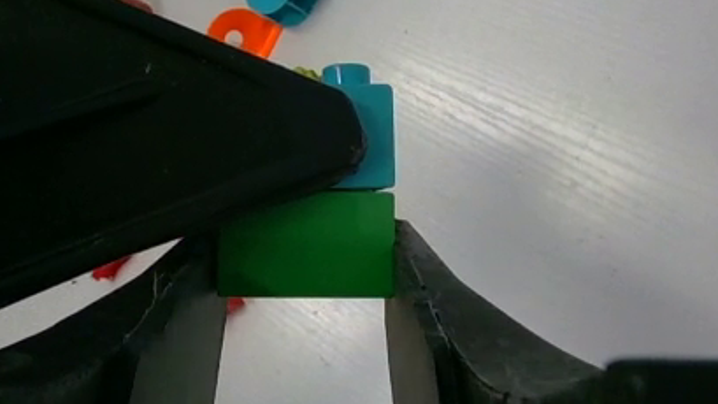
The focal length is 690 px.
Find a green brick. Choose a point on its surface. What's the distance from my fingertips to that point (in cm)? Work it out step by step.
Where the fingertips would meet: pixel (306, 237), depth ≈ 14.9 cm
Green brick: pixel (327, 243), depth ≈ 13.1 cm
Forward = object depth - fingertip depth = 13.1 - 14.9 = -1.8 cm
Right of the fingertips ≈ 0.5 cm
Down from the fingertips ≈ -0.1 cm
Straight-line distance = √(forward² + right² + down²) = √((-1.8)² + 0.5² + (-0.1)²) = 1.9 cm
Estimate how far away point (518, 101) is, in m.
0.40
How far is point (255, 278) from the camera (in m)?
0.13
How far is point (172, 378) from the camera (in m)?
0.09
